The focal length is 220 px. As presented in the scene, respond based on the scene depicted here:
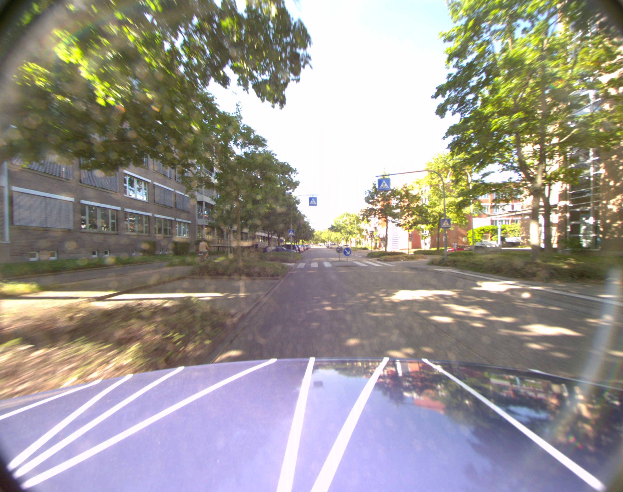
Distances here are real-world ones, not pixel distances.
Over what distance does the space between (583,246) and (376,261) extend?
43.8 ft

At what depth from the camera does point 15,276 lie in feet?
28.6

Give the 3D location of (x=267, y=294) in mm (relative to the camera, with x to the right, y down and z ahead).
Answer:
(-1554, 1580, 7533)

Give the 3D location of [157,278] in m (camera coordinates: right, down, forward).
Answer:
(-6.96, 1.35, 9.82)

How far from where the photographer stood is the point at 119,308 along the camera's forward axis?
226 inches

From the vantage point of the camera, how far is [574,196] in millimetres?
15414

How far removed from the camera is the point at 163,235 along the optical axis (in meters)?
25.4

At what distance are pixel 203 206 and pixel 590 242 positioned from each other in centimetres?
3958

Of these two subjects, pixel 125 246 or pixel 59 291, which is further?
pixel 125 246

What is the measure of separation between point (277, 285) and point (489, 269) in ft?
31.2

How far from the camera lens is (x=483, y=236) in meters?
50.1

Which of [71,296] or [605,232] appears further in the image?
[605,232]

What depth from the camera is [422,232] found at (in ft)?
161

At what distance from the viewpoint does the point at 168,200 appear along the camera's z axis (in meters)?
26.6

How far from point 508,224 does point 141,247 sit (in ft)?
210

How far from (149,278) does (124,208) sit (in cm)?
1526

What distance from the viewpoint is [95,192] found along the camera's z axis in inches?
689

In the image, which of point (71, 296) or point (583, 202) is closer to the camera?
point (71, 296)

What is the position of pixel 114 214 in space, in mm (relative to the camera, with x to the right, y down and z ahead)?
(-17502, -3005, 19331)

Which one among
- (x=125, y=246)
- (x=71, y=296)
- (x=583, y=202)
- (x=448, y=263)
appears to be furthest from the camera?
(x=125, y=246)

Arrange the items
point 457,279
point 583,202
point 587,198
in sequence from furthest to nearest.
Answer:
point 587,198 > point 583,202 > point 457,279

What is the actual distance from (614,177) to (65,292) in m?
27.1

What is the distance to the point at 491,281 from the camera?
813 centimetres
